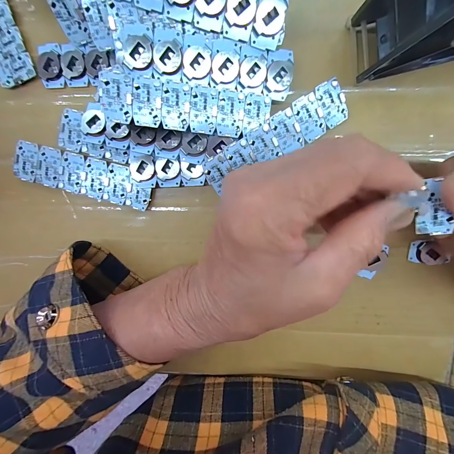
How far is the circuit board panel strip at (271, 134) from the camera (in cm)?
17.1
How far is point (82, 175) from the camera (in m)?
0.186
